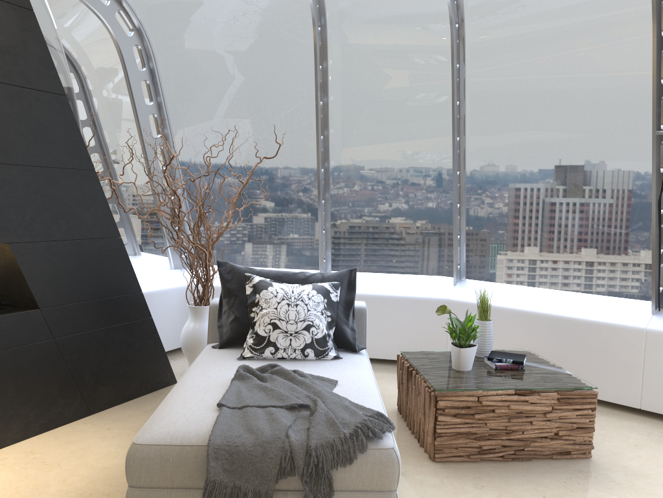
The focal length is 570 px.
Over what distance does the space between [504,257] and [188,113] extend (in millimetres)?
3170

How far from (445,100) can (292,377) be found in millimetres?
2962

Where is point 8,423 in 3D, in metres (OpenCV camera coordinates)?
(-1.84, 0.99, 3.27)

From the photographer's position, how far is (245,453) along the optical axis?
7.65 ft

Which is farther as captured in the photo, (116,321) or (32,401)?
(116,321)

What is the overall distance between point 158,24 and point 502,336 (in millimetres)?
3947

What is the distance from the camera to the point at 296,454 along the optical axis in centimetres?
235

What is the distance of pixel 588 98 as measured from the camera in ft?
13.9

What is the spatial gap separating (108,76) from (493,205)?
3.47m

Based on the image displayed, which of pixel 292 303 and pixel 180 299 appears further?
pixel 180 299

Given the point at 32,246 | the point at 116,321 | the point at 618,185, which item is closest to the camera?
the point at 32,246

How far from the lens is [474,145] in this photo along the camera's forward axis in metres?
4.94

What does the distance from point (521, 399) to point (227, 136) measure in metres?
3.49

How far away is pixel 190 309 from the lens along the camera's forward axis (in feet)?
15.2

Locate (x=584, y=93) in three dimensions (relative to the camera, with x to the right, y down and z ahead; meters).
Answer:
(1.87, -1.15, 4.24)

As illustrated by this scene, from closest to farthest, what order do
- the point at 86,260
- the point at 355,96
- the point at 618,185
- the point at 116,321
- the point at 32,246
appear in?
the point at 32,246, the point at 86,260, the point at 116,321, the point at 618,185, the point at 355,96

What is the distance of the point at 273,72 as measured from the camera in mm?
5062

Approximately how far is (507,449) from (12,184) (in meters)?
3.15

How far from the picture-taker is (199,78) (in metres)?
5.19

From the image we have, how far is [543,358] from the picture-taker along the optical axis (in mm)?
3896

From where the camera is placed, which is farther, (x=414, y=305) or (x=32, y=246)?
(x=414, y=305)

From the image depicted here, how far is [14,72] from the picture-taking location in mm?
3169

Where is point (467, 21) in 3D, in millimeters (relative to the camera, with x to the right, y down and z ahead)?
(1085, -1812, 4571)
